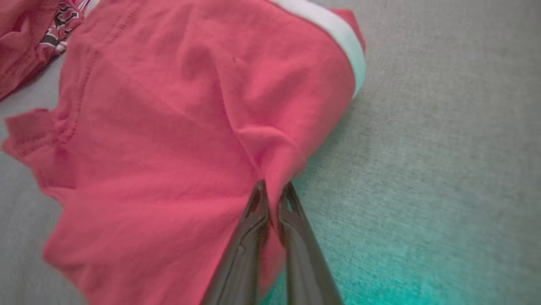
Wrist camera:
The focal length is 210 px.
Is the red garment at 169,139 more than 4 cm from where the picture was taken? If something is missing from the image, reply missing.
Yes.
